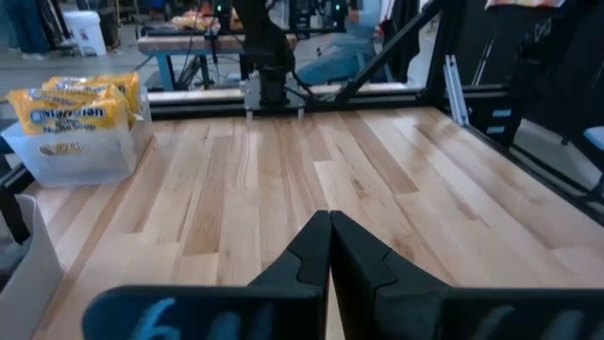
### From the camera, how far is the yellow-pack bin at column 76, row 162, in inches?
Roughly 16.2 inches.

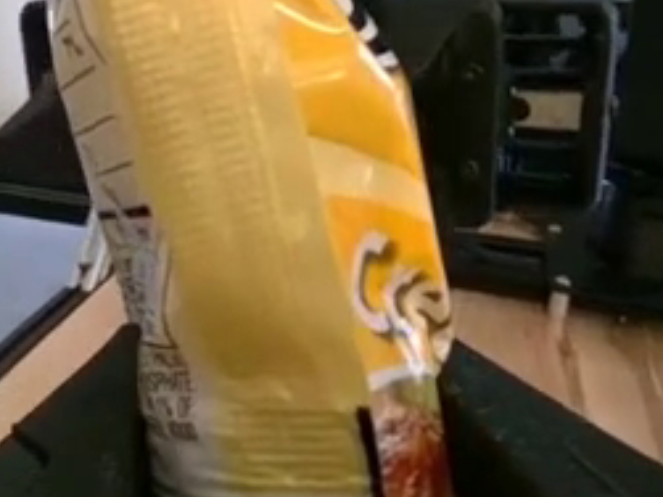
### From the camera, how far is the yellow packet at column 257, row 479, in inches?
Roughly 3.0 inches.

